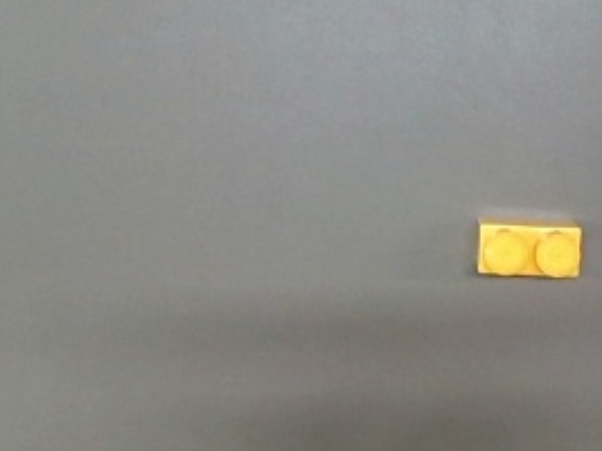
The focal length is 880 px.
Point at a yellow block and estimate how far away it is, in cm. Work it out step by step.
Location: (517, 249)
Edges: (478, 247), (579, 252)
Span in pixels = √((579 - 478)² + (252 - 247)²) = 101 px
True span ≈ 6.1 cm
Distance from the camera = focal length × true span / span in pixels = 880 × 6.1 / 101 = 53.1 cm
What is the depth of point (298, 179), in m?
0.575
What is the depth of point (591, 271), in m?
0.577
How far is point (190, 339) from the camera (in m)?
0.590
